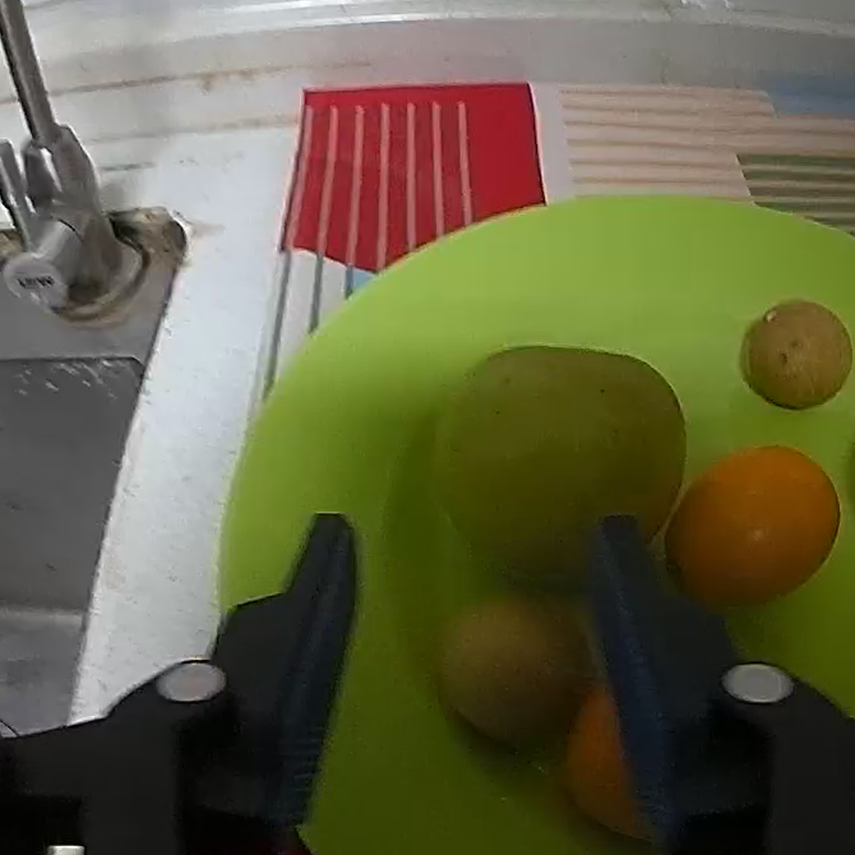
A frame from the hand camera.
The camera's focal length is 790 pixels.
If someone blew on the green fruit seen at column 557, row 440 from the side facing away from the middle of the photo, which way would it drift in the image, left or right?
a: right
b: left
b
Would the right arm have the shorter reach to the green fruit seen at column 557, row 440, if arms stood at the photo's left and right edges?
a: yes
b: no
a
